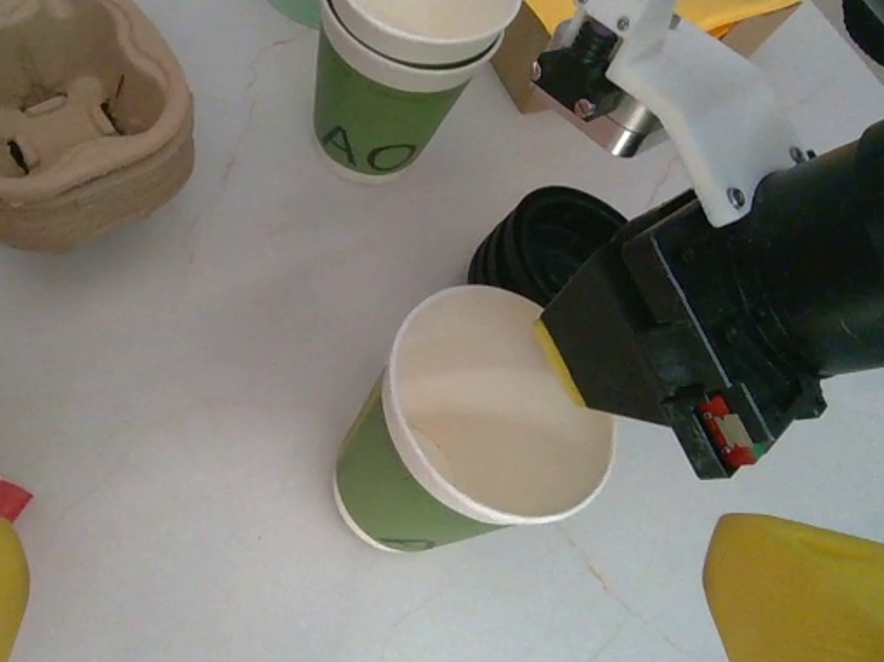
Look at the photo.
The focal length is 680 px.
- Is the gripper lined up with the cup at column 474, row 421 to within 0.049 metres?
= Nope
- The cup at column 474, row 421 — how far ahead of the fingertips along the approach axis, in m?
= 0.168
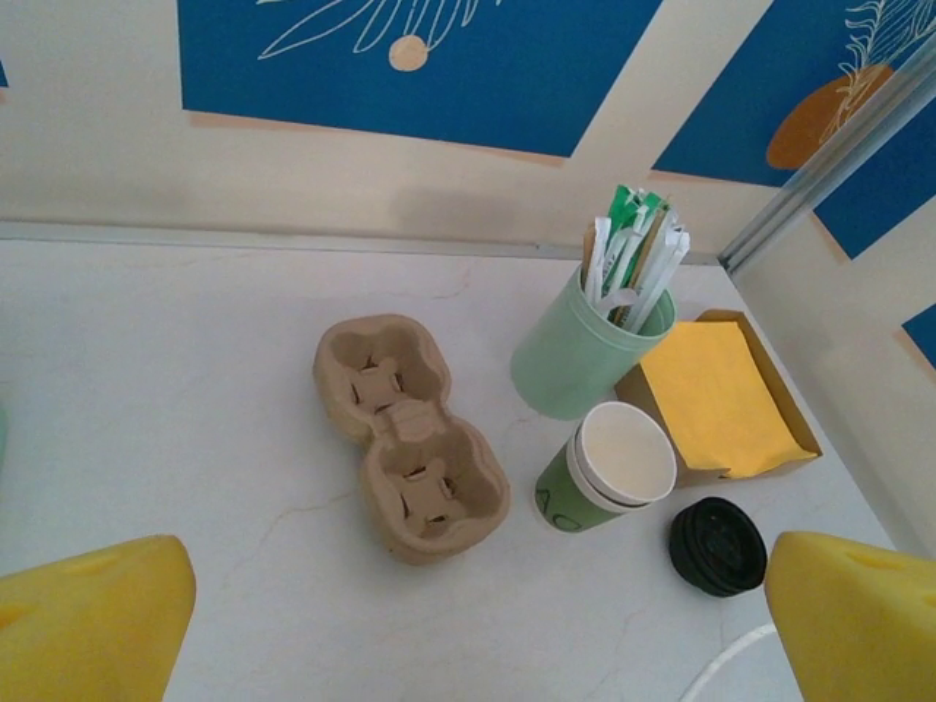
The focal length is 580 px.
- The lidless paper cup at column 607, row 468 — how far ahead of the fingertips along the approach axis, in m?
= 0.298
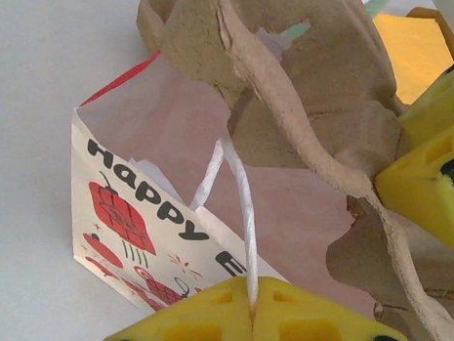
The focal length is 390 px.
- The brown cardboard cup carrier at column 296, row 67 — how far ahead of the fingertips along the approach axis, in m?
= 0.109
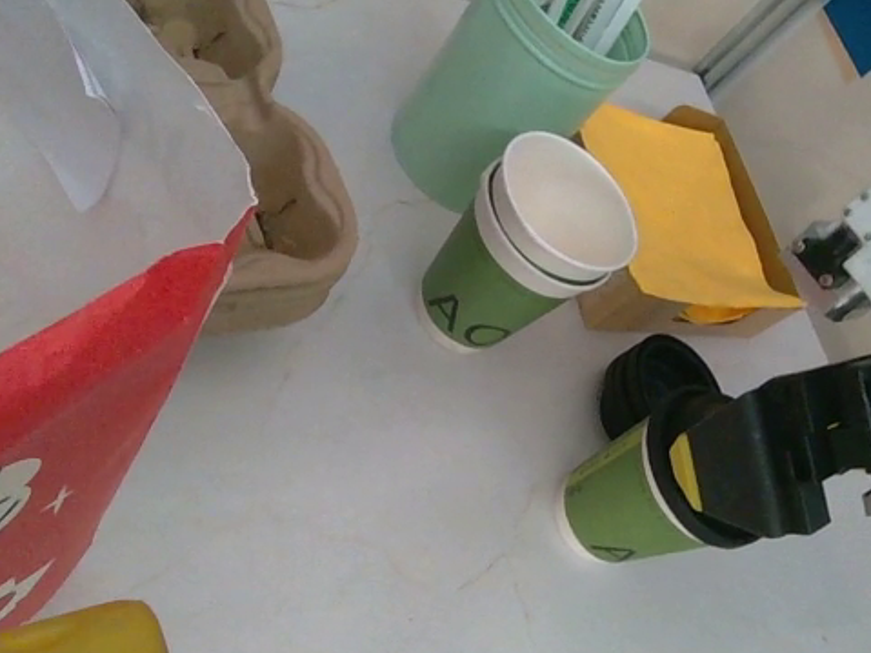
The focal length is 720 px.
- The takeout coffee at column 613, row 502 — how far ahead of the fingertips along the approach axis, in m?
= 0.254
